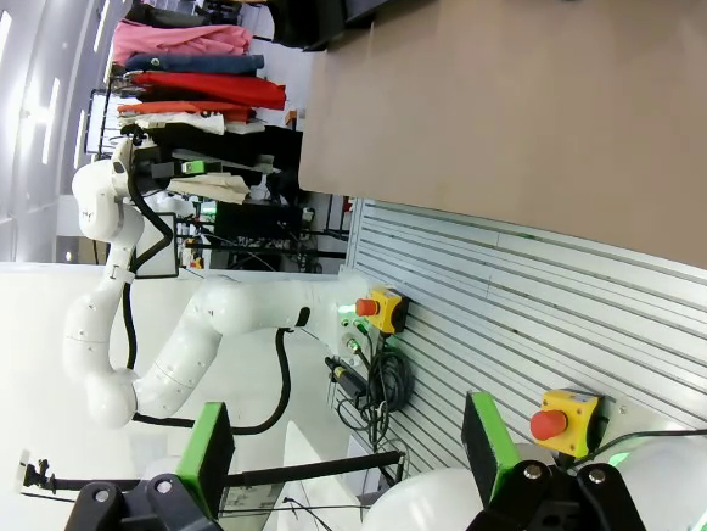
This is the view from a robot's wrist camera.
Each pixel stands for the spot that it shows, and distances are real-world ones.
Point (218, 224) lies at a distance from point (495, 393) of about 9 ft.
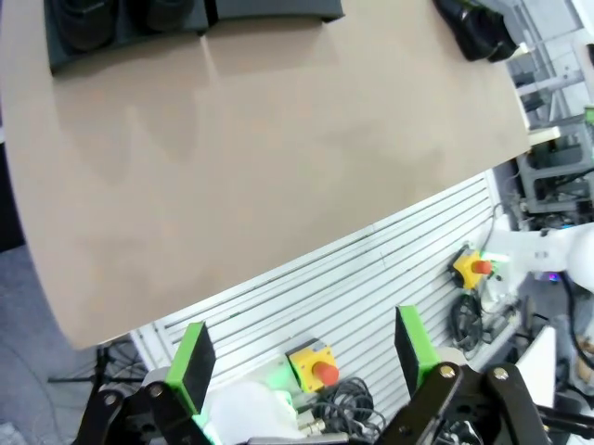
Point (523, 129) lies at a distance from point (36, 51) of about 4 ft.
